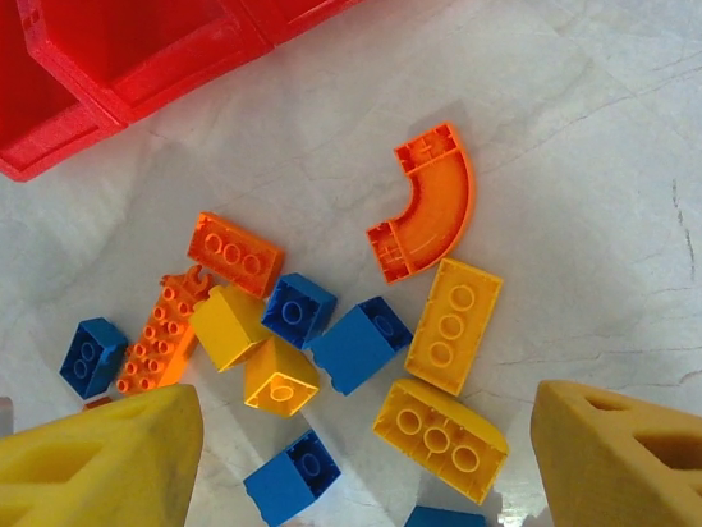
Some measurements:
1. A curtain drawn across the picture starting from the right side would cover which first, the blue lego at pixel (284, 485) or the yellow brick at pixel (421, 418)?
The yellow brick.
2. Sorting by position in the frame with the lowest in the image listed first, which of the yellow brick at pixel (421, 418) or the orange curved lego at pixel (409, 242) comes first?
The yellow brick.
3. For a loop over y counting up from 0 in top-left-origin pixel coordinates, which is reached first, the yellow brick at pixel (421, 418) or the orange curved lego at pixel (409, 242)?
The orange curved lego.
